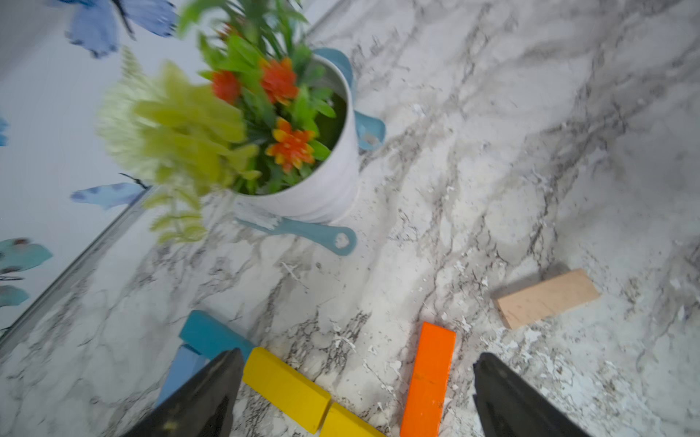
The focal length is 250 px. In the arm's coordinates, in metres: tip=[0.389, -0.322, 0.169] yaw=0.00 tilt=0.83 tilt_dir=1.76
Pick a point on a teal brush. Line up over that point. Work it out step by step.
Teal brush: pixel (303, 231)
Spot straight below the gripper: (386, 334)
Error right in the image ~ -0.089 m
Error up in the image ~ 0.104 m
Image right, in the arm's axes = (cos(yaw), sin(yaw)) = (cos(0.00), sin(0.00)) = (1.000, 0.000)
Image up, in the arm's axes = (-sin(yaw), cos(yaw)) = (0.000, 1.000)
Move = error right * image right + error up * image up = -0.089 * (1.000, 0.000) + 0.104 * (0.000, 1.000) = (-0.089, 0.104) m
New position = tip + move = (0.389, -0.322) + (-0.089, 0.104) = (0.300, -0.218) m
Distance to move = sqrt((-0.089)**2 + 0.104**2) = 0.137 m
Lined up before moving (within 0.02 m)? 0.137 >= 0.02, so no
